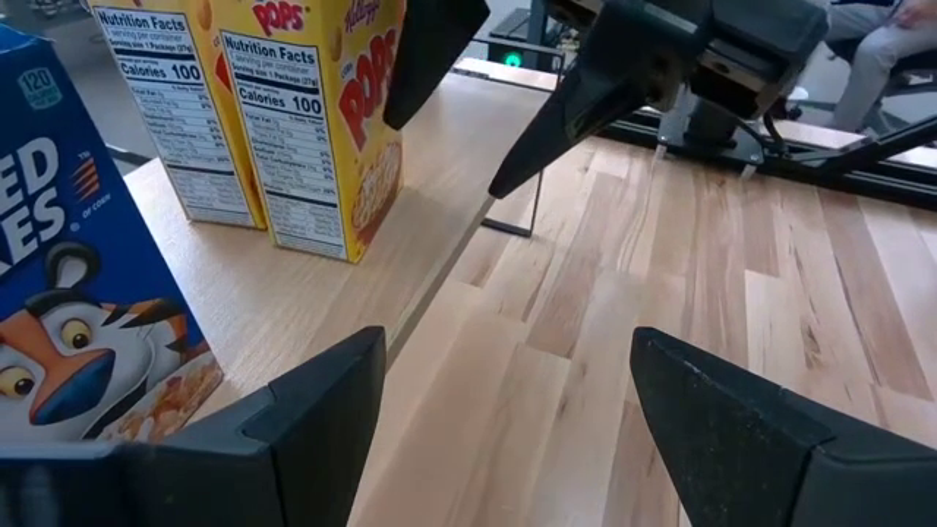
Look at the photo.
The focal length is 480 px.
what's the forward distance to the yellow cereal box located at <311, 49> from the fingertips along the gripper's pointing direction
around 7.5 cm

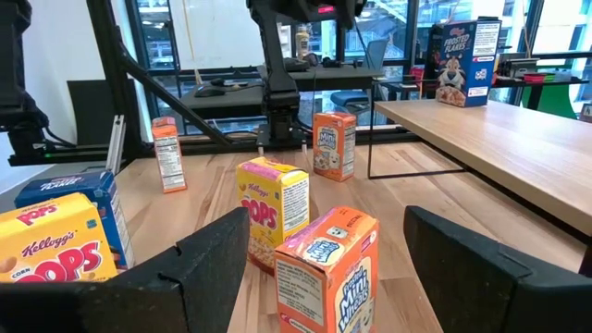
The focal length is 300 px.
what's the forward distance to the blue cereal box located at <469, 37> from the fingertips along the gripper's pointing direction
around 36.9 cm

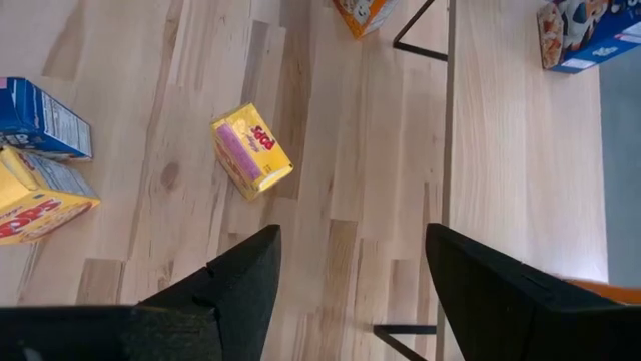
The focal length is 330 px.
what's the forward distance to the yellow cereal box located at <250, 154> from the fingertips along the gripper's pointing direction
around 17.3 cm

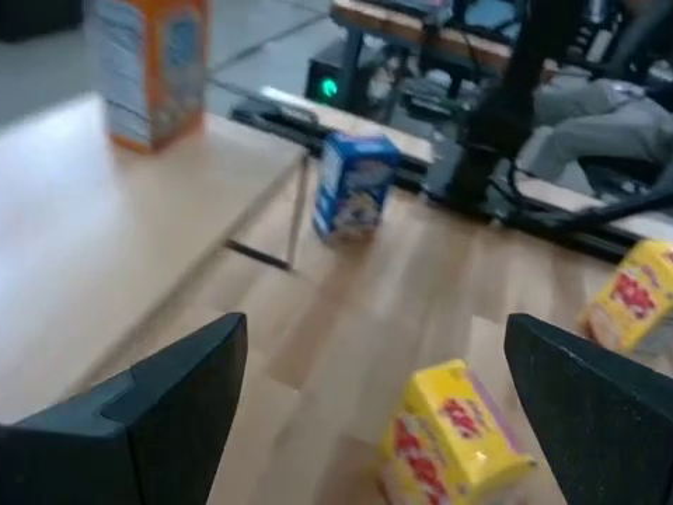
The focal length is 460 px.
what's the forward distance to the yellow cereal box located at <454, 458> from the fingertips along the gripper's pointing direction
around 9.6 cm

